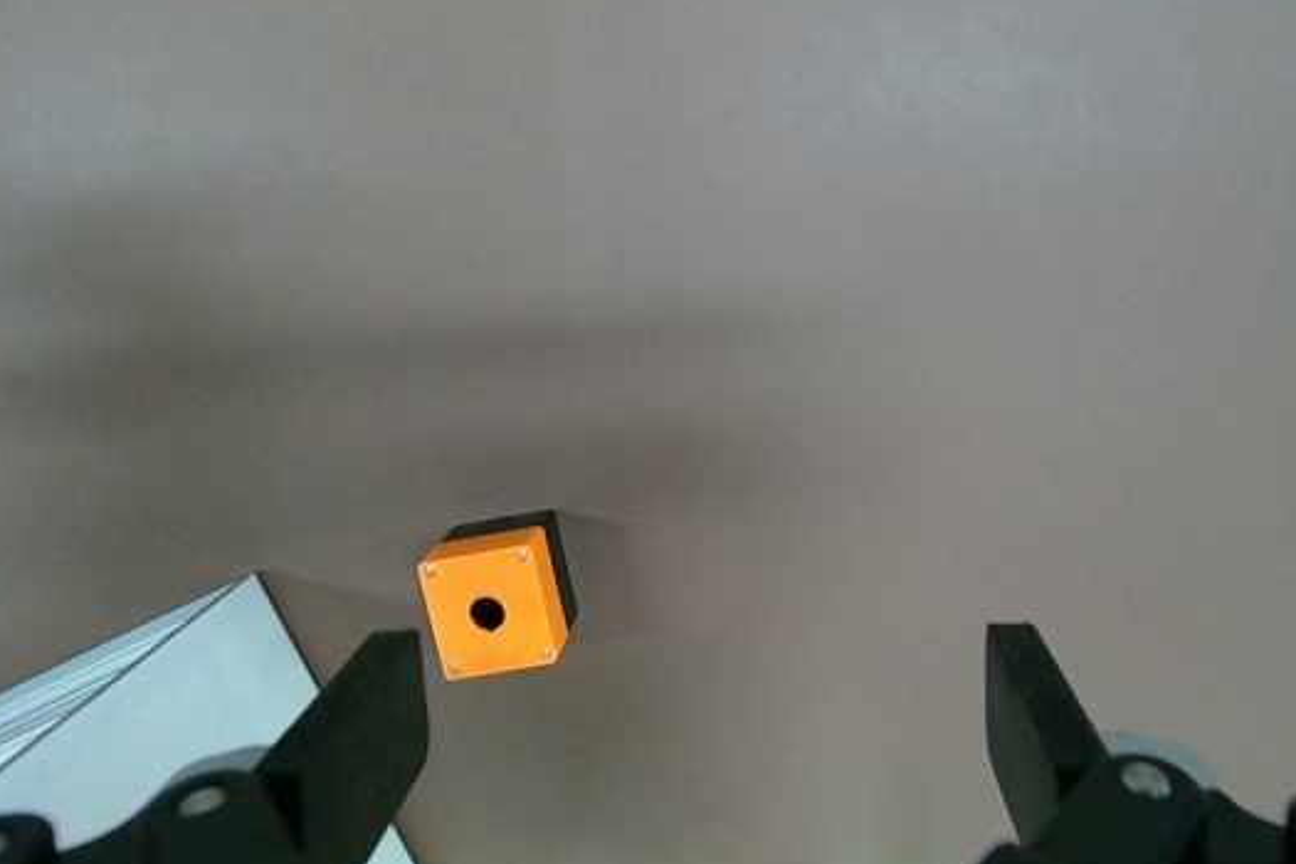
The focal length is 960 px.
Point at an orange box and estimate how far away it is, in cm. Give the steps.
Pixel: (497, 578)
Endpoints: (485, 521), (511, 669)
Size in the image = √((511 - 485)² + (669 - 521)²) = 150 px
Actual size ≈ 9.5 cm
Distance = focal length × actual size / size in the image = 960 × 9.5 / 150 = 60.8 cm
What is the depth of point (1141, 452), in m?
0.62
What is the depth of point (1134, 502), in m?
0.62
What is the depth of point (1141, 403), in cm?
61.4
